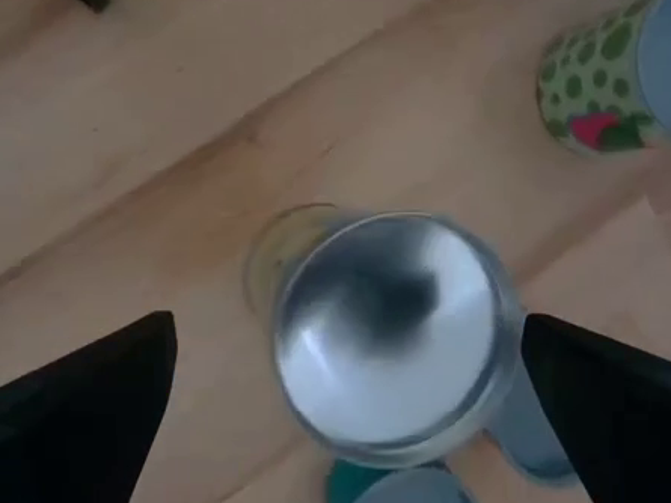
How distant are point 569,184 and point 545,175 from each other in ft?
0.047

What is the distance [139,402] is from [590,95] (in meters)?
0.207

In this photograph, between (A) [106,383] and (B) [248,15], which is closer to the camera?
(A) [106,383]

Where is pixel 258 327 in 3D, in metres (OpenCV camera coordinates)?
(-0.035, 0.035, 0.221)

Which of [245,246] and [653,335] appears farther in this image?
[653,335]

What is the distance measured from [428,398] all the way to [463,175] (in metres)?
0.130

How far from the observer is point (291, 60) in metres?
0.210

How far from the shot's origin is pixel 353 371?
12.8cm

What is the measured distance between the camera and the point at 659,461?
0.073 m

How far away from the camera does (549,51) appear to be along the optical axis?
235 millimetres

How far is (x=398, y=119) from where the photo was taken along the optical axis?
22.3 centimetres

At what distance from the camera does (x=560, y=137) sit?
238mm

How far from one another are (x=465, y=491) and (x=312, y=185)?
0.153 meters

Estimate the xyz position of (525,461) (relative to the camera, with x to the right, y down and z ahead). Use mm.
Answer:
(76, 84, 198)

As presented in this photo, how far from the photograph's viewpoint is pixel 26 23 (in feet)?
0.607

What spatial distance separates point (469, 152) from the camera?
0.764ft

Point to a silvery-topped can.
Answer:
[389,339]

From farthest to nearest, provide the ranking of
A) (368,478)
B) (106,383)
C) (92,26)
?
(368,478) → (92,26) → (106,383)
